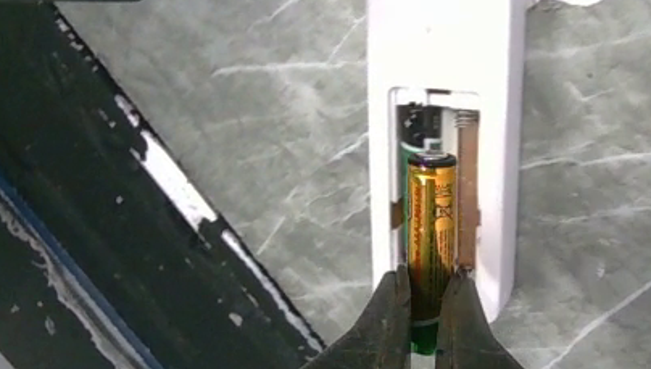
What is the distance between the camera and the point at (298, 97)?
20.5 centimeters.
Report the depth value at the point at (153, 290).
25.1 centimeters.
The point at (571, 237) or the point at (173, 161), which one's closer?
The point at (571, 237).
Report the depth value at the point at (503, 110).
15.8 centimeters.
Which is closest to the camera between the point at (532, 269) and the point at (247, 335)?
The point at (532, 269).
